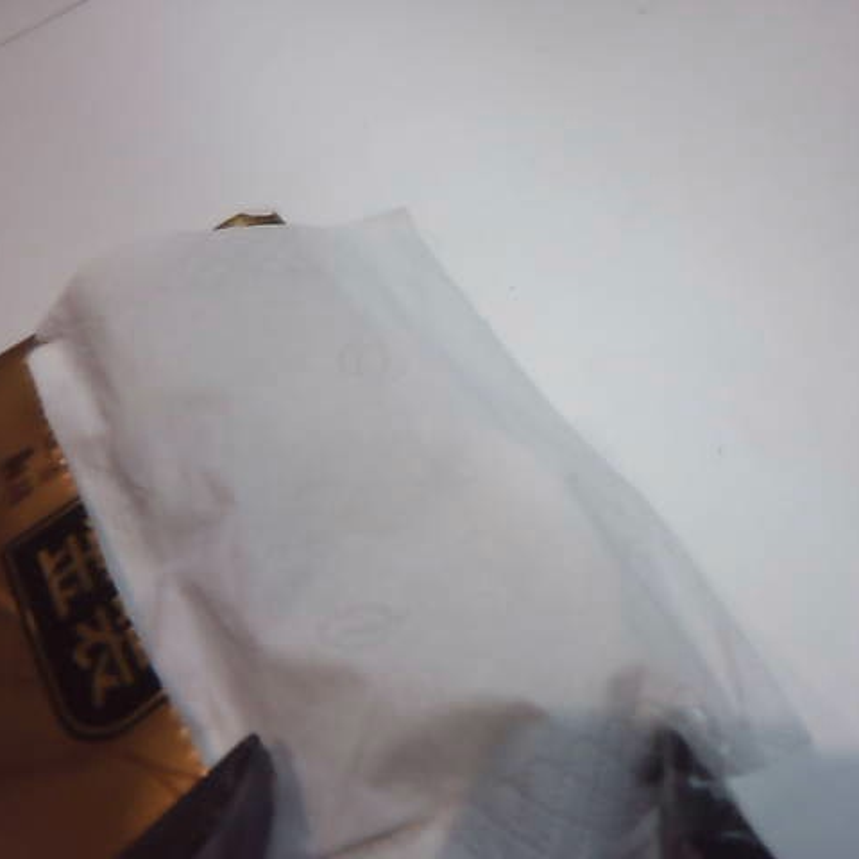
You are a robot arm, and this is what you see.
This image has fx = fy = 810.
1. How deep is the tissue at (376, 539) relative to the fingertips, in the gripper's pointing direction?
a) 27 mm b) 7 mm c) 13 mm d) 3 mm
a)
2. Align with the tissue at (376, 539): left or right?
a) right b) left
b)
